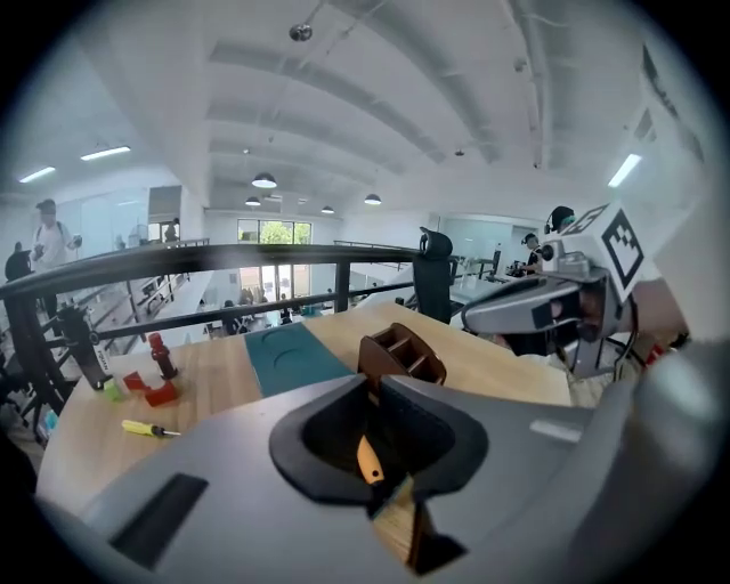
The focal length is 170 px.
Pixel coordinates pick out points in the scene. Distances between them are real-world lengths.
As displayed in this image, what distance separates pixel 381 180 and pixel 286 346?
645.5 cm

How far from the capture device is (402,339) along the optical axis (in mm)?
369

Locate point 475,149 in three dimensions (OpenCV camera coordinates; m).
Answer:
(2.639, -3.371, 3.038)

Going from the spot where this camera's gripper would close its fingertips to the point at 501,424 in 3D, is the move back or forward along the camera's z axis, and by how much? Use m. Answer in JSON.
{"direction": "back", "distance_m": 0.072}

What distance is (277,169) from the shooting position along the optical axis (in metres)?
4.419

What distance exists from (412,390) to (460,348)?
0.535 m

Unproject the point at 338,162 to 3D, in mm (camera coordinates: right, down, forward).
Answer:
(-805, -3783, 4398)

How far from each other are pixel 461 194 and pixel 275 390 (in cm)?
534.6

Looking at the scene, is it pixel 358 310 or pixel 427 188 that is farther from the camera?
pixel 427 188

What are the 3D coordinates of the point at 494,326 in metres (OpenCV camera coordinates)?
(0.115, 0.033, 0.130)

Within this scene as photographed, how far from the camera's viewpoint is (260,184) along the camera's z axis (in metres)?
3.001

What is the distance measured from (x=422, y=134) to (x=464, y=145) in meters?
1.053

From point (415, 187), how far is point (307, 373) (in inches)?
227.07

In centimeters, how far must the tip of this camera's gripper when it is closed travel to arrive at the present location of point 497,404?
7.5

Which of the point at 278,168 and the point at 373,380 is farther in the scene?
the point at 278,168

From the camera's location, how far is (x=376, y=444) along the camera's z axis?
23.5cm

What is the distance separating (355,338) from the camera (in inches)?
21.21

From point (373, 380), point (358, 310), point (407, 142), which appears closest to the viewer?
point (373, 380)

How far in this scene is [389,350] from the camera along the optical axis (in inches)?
12.27

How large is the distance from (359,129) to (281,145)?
2.062 m

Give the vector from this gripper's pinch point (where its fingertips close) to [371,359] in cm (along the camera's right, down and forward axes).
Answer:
(0.3, 7.9, 20.0)

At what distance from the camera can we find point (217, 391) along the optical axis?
0.260 m

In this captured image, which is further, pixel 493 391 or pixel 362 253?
pixel 362 253

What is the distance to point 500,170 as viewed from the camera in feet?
10.297

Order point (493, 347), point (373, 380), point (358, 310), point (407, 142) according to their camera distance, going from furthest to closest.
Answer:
point (407, 142) → point (358, 310) → point (493, 347) → point (373, 380)

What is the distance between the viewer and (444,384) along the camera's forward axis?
35.7 centimetres

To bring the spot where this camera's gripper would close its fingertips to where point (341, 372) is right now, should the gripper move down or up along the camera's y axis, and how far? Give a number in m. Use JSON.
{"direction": "down", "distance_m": 0.098}
